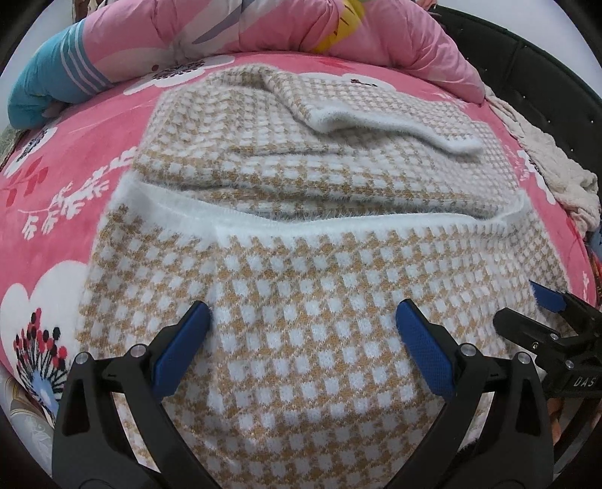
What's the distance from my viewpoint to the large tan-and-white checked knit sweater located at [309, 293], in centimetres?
Estimated at 11.0 centimetres.
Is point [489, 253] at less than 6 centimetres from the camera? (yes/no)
no
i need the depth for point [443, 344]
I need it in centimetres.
7.0 centimetres from the camera.
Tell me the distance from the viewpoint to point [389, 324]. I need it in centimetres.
I'd say 10.5 centimetres.
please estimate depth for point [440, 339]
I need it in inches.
About 2.9 inches from the camera.
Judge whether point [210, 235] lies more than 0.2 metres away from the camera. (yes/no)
no
